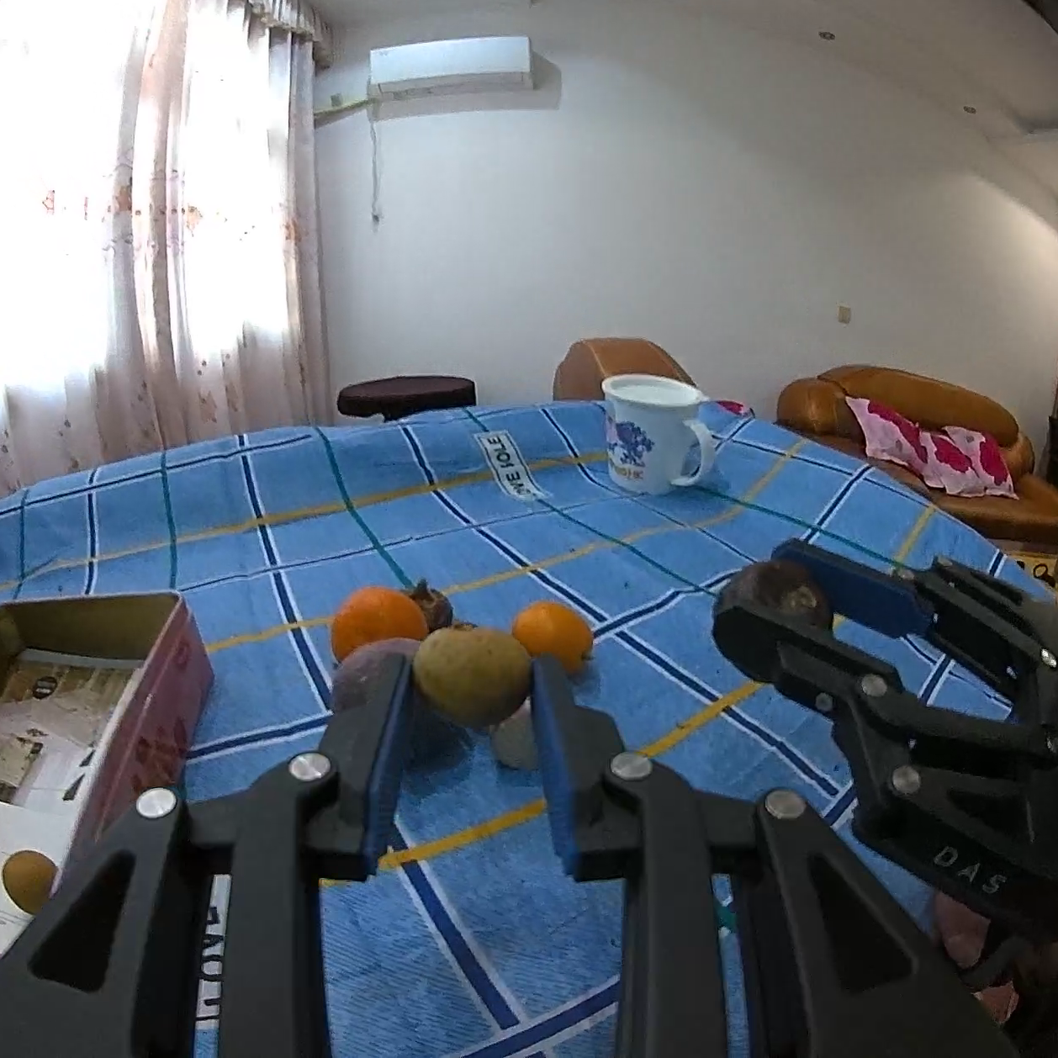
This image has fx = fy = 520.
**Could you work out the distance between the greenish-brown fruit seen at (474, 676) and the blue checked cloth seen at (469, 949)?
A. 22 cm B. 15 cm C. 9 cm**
C

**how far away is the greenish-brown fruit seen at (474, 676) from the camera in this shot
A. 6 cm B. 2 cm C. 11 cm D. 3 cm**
C

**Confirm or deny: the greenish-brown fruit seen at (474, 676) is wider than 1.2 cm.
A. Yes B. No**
A

